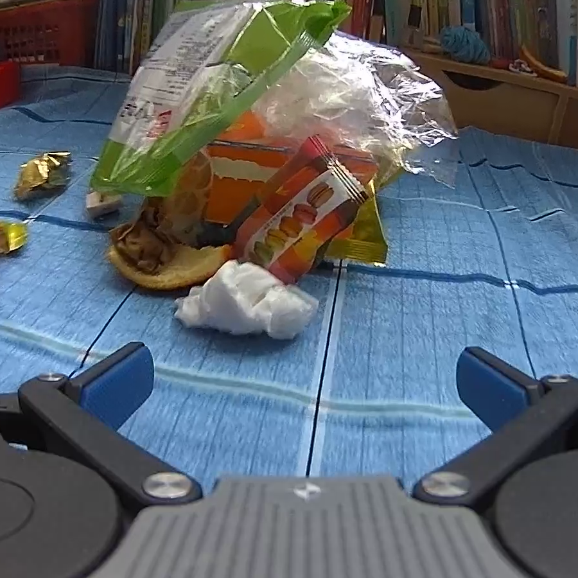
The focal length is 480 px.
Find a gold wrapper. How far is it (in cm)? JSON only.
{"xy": [42, 174], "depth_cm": 31.6}
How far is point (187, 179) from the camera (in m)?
0.261
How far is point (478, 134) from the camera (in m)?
0.542
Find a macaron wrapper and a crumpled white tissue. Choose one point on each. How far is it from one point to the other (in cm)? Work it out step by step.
Macaron wrapper: pixel (299, 222), depth: about 24.2 cm
Crumpled white tissue: pixel (248, 302), depth: about 22.0 cm
Gap in the image plane: about 4.4 cm
Depth gap = 24.2 - 22.0 = 2.2 cm
Straight-line distance = sqrt(gap in the image plane^2 + depth gap^2) = sqrt(4.4^2 + 2.2^2) = 4.9 cm
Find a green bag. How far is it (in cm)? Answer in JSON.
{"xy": [212, 94], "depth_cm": 25.6}
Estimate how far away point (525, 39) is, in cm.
55.6
